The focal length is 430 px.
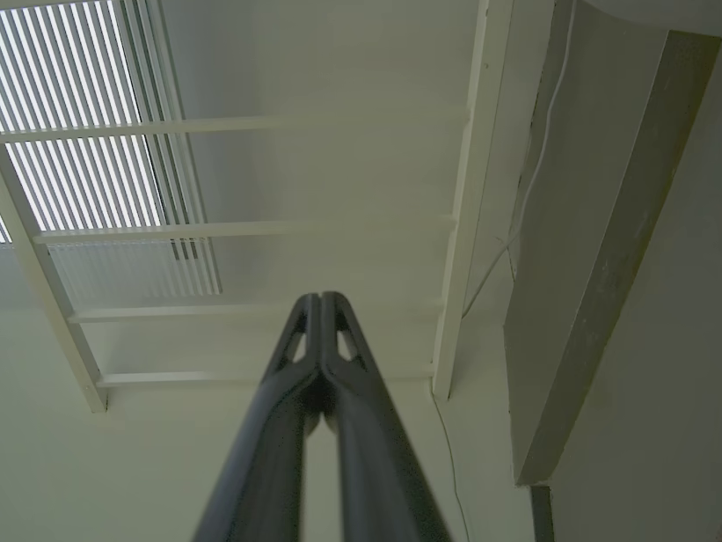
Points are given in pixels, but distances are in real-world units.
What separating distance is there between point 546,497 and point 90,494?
102.6 cm

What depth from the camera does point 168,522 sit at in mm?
896

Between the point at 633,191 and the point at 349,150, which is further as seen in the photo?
the point at 349,150

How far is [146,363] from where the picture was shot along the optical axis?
981 mm

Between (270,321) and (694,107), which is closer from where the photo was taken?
(694,107)

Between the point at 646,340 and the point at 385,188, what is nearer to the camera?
the point at 646,340

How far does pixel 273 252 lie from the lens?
1031 millimetres

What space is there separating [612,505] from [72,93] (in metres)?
1.18

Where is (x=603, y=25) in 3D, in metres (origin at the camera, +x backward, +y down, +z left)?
(-0.648, -0.351, -0.345)

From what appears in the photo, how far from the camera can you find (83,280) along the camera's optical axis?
0.94m

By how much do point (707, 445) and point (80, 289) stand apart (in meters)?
1.17

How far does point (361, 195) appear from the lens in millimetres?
995

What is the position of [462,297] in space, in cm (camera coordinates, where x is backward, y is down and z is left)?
(-87.6, 5.3, -19.6)

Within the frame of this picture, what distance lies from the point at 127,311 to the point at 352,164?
577mm

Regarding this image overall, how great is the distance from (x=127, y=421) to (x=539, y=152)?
106.5 centimetres

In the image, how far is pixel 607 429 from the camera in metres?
0.80

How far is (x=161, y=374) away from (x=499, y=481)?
0.80 meters

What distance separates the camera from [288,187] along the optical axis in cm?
96.9

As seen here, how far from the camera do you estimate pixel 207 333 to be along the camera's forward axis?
1.01 m

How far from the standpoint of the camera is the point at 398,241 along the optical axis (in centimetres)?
104.2

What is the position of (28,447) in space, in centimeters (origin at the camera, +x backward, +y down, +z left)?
(-91.8, 42.0, 78.3)
